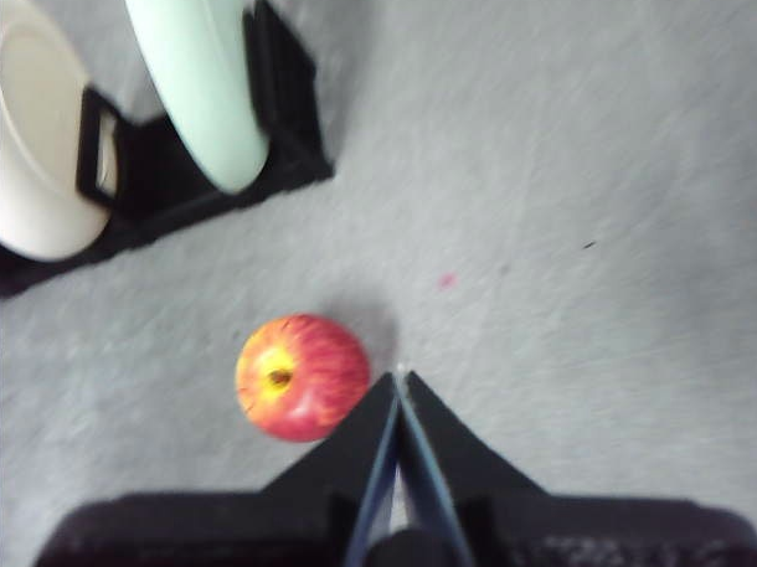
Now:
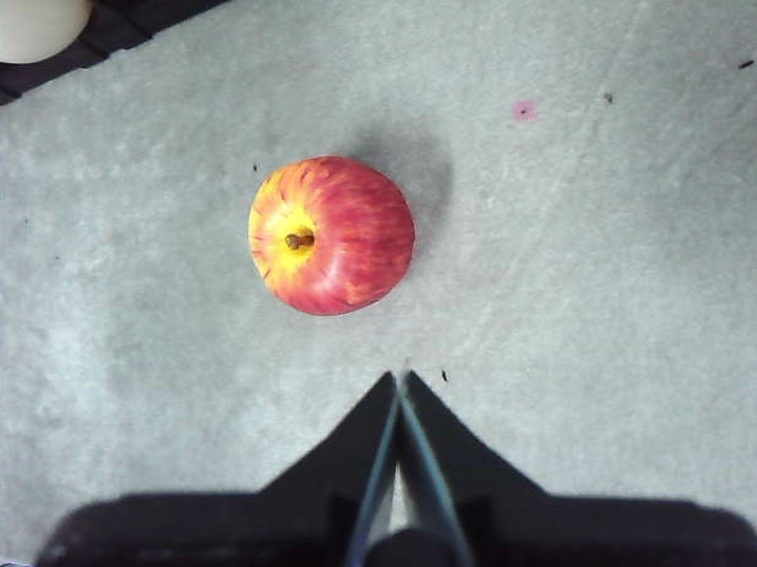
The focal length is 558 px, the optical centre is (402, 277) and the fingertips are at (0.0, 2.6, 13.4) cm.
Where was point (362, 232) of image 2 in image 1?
[331, 365]
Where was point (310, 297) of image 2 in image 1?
[288, 421]
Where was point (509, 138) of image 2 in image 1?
[438, 300]
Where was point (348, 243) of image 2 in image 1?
[320, 374]
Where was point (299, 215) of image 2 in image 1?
[281, 355]
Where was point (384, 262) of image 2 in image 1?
[347, 390]
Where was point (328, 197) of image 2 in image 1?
[304, 340]
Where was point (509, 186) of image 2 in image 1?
[441, 335]
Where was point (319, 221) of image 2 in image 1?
[297, 358]
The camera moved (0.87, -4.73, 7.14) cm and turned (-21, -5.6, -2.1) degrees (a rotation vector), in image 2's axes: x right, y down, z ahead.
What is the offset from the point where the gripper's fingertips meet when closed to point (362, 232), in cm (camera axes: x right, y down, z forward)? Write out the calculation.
In image 1: (331, 365)
Lens distortion: small
With the camera's turn undone = (331, 365) rotated by (21, 5.6, 2.1) degrees = (387, 156)
Parallax in y = 156 - 232 = -76 px
Pixels from centre = 156 - 277 = -121 px
Depth = (focal length * move down - pixels from centre * move ahead) / parallax = (558 * (-4.73) - (-121) * 7.14) / (-76) = (-2639.34 - (-863.94)) / (-76) = -1775.4 / (-76) = 23.4 cm
Right of the camera = (x - centre x) * depth / focal length = (362 - 402) * 23.4 / 558 = -1.7 cm
Down from the camera = (y - centre y) * depth / focal length = (232 - 277) * 23.4 / 558 = -1.9 cm
From the fingertips = (right, down, depth) - fingertips = (-1.7, -1.9, 23.4) - (0.0, 2.6, 13.4) = (-1.7, -4.5, 10.0) cm
If I closed now, would that point be between the fingertips? no
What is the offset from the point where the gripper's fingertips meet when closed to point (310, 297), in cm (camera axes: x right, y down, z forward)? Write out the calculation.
In image 1: (288, 421)
Lens distortion: small
With the camera's turn undone = (288, 421) rotated by (21, 5.6, 2.1) degrees = (345, 209)
Parallax in y = 209 - 297 = -88 px
Pixels from centre = 209 - 277 = -68 px
Depth = (focal length * move down - pixels from centre * move ahead) / parallax = (558 * (-4.73) - (-68) * 7.14) / (-88) = (-2639.34 - (-485.52)) / (-88) = -2153.82 / (-88) = 24.5 cm
Right of the camera = (x - centre x) * depth / focal length = (310 - 402) * 24.5 / 558 = -4.0 cm
Down from the camera = (y - centre y) * depth / focal length = (297 - 277) * 24.5 / 558 = 0.9 cm
From the fingertips = (right, down, depth) - fingertips = (-4.0, 0.9, 24.5) - (0.0, 2.6, 13.4) = (-4.0, -1.7, 11.1) cm
If I closed now, would that point be between the fingertips? no
